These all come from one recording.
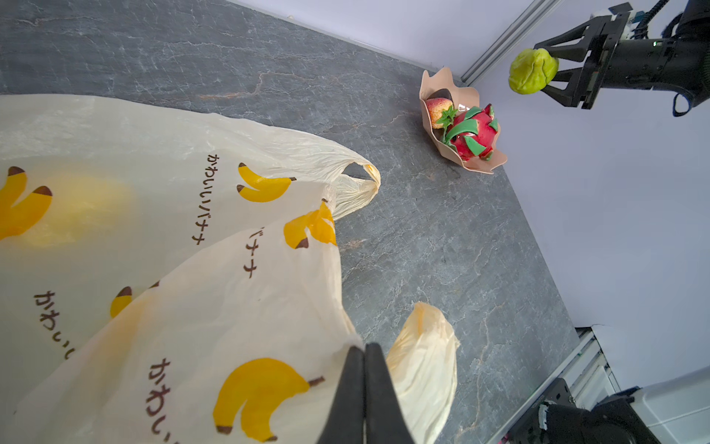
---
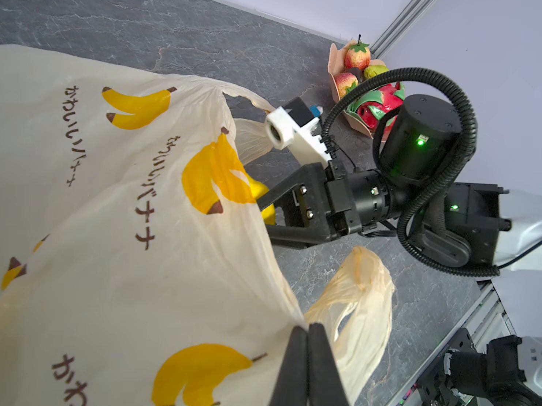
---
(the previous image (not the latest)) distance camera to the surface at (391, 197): 17.2 in
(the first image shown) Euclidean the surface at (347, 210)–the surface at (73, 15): 15.2 in
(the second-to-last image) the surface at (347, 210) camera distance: 14.7 in
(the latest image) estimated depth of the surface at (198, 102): 7.9 in
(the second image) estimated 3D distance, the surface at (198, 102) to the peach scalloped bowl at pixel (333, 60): 16.9 in
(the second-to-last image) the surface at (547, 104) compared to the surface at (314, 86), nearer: The surface at (314, 86)
